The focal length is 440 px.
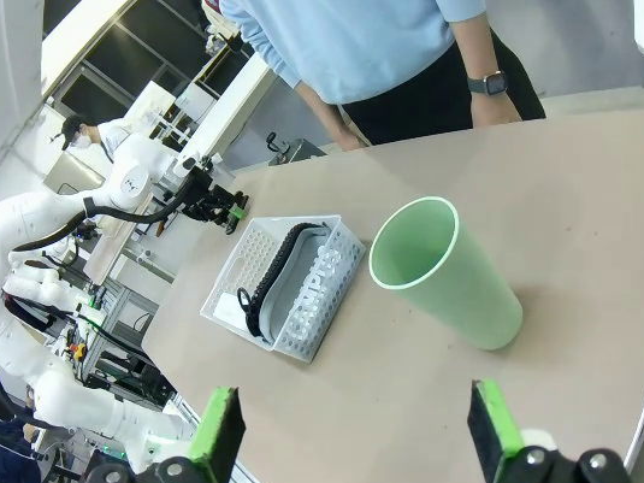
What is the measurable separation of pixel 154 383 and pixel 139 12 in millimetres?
4982

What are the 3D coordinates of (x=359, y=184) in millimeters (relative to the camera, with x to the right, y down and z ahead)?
(64, -98, 750)

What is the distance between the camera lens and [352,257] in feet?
2.05

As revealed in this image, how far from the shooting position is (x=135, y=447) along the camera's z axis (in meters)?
0.93

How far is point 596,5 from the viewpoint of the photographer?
1761 mm

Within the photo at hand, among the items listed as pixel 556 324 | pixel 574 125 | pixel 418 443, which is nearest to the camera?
pixel 556 324

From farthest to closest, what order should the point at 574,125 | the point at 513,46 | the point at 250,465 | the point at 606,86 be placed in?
1. the point at 513,46
2. the point at 606,86
3. the point at 250,465
4. the point at 574,125

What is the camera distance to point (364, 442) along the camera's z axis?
1.492 feet

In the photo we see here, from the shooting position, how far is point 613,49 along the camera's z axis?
5.064 feet

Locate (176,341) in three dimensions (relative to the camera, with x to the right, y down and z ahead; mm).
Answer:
(-345, 233, 974)

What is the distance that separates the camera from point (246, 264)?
2.620 feet

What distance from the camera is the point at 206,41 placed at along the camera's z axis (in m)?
5.69

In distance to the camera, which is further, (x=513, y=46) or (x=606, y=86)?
(x=513, y=46)

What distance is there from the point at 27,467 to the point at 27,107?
3.91 meters

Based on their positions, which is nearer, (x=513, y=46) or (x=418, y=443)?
(x=418, y=443)

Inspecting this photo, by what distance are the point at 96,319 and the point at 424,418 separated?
231.3 centimetres

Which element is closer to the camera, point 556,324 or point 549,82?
point 556,324

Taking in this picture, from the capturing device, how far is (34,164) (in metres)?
4.68

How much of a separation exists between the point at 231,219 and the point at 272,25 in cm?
49.6

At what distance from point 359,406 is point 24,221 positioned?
78.2cm

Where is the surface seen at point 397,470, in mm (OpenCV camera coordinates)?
(77, 236, 405)

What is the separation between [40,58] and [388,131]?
13.731ft

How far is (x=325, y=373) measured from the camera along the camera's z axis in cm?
55.9
